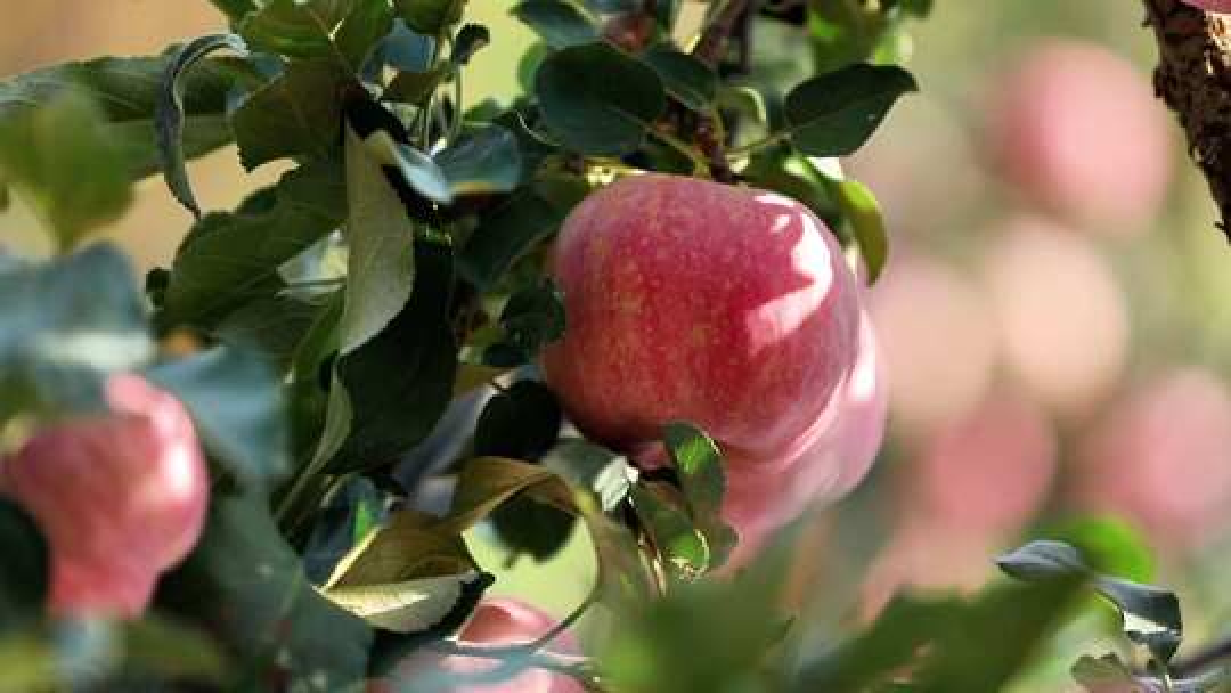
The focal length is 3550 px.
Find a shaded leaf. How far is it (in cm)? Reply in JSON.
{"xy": [176, 112], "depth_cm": 96.0}
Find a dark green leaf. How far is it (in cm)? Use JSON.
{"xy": [402, 370], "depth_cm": 95.0}
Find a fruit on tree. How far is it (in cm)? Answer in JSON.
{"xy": [700, 315], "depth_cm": 102.4}
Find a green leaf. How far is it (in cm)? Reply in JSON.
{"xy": [374, 249], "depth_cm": 92.6}
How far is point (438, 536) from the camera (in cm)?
96.3
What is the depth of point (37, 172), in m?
0.764
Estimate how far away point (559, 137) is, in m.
1.026
